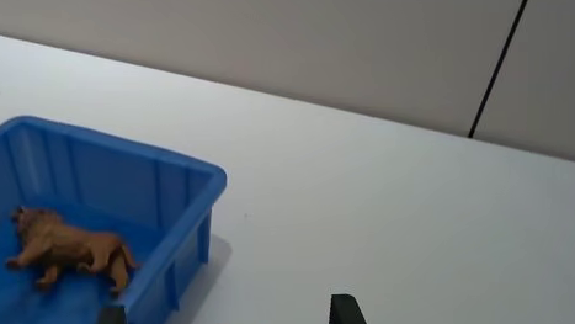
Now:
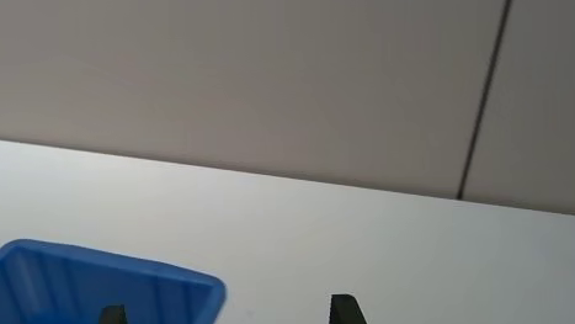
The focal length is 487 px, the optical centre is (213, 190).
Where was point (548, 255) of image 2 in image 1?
[550, 196]
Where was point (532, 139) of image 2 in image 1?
[553, 79]
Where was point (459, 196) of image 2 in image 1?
[471, 134]
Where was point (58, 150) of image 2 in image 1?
[69, 53]
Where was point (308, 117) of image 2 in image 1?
[327, 37]
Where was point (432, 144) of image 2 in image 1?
[450, 77]
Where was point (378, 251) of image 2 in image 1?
[381, 175]
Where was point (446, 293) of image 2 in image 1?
[442, 219]
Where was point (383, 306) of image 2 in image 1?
[379, 223]
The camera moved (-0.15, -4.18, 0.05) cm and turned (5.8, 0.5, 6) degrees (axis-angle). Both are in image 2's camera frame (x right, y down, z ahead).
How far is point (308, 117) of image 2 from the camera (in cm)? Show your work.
Match in image 1: (327, 37)
Lens distortion: small
Corrected for the turn = (327, 37) rotated by (-5.8, -0.5, -6) degrees = (306, 79)
Disparity in y = 79 − 117 = -38 px
Pixels from centre = 79 − 190 = -111 px
Depth = (focal length × move down − pixels from centre × move ahead) ÷ disparity = (487 × (-4.18) − (-111) × 0.05) ÷ (-38) = (-2035.66 − (-5.55)) ÷ (-38) = -2030.11 ÷ (-38) = 53.4 cm
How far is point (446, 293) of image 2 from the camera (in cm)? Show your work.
Match in image 1: (442, 219)
Lens distortion: small
Corrected for the turn = (442, 219) rotated by (-5.8, -0.5, -6) degrees = (443, 244)
Disparity in y = 244 − 293 = -49 px
Pixels from centre = 244 − 190 = 54 px
Depth = (focal length × move down − pixels from centre × move ahead) ÷ disparity = (487 × (-4.18) − 54 × 0.05) ÷ (-49) = (-2035.66 − 2.7) ÷ (-49) = -2038.36 ÷ (-49) = 41.6 cm
